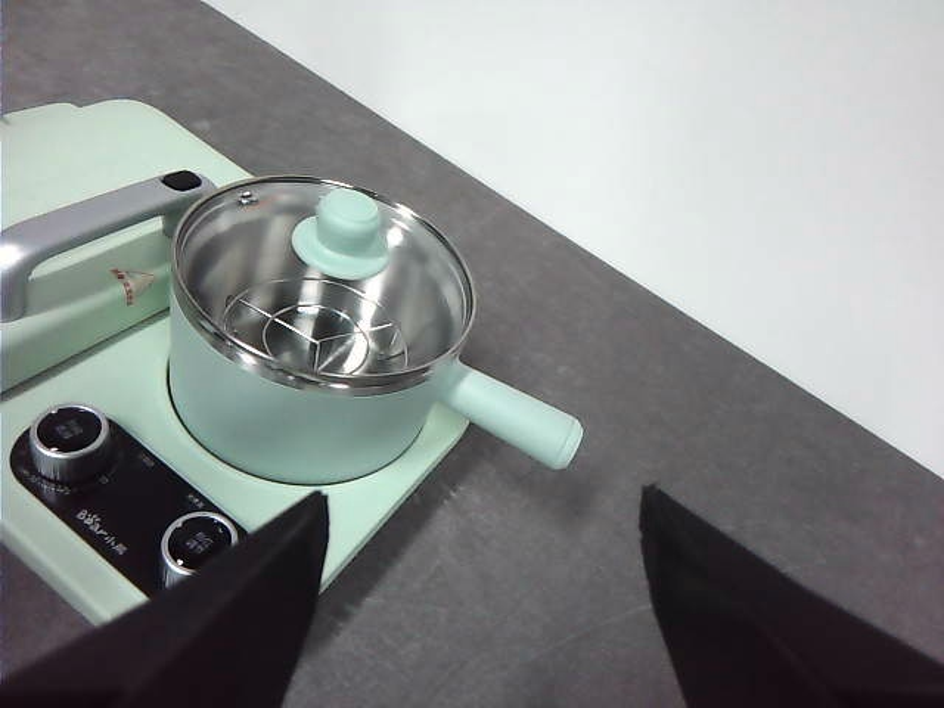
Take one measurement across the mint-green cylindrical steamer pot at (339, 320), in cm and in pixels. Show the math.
Real size ~ 15.3 cm
Opposite edges: (362, 189), (380, 468)
Apparent size = sqrt((380 - 362)**2 + (468 - 189)**2) = 280 px
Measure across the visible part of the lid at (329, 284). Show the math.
Real size ~ 15.4 cm
Opposite edges: (173, 269), (473, 299)
Apparent size = sqrt((473 - 173)**2 + (299 - 269)**2) = 301 px
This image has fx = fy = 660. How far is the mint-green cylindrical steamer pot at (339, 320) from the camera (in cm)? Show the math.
Depth = focal length * real size / apparent size = 660 * 15.3 / 280 = 36.1 cm
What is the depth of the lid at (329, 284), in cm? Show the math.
Depth = focal length * real size / apparent size = 660 * 15.4 / 301 = 33.8 cm
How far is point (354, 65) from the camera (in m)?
0.77
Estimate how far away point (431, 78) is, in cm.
73.4
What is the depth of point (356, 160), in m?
0.70
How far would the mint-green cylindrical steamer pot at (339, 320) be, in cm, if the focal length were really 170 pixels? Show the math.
Depth = focal length * real size / apparent size = 170 * 15.3 / 280 = 9.3 cm
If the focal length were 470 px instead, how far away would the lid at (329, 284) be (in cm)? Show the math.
Depth = focal length * real size / apparent size = 470 * 15.4 / 301 = 24.0 cm
